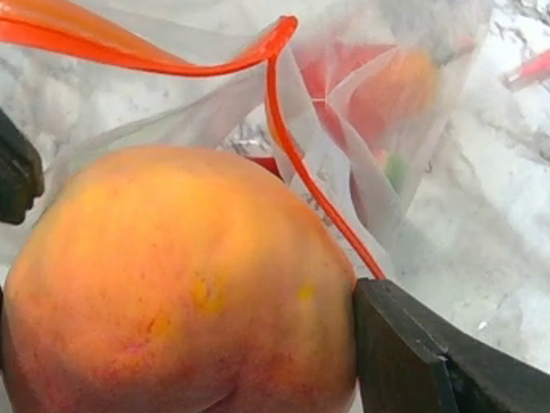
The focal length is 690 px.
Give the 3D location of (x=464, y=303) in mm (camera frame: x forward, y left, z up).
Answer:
(322, -85, -44)

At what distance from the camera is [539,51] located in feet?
1.159

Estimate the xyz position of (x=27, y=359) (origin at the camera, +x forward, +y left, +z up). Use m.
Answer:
(0.124, 0.046, -0.028)

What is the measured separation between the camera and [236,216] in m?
0.131

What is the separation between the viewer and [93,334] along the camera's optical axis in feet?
0.387

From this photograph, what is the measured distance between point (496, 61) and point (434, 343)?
0.283 metres

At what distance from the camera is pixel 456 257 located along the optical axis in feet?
1.083

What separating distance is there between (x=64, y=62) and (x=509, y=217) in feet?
0.954

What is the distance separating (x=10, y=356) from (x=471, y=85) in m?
0.288

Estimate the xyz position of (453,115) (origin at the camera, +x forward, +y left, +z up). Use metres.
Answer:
(0.355, -0.089, 0.046)

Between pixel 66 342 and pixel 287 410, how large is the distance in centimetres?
4.4

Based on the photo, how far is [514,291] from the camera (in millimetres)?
318

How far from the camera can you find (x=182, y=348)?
119 mm

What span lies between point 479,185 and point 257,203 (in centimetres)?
22.6

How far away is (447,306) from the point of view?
324 millimetres

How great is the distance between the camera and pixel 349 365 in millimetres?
139

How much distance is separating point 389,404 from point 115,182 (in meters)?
0.065

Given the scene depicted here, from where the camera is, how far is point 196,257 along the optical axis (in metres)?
0.124
